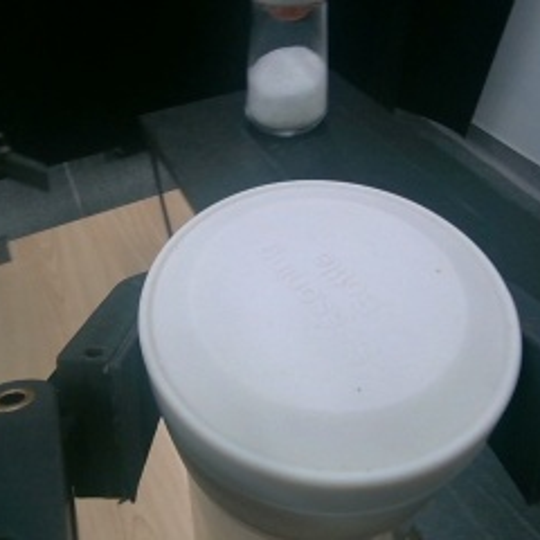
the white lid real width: 6 centimetres
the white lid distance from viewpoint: 8 centimetres
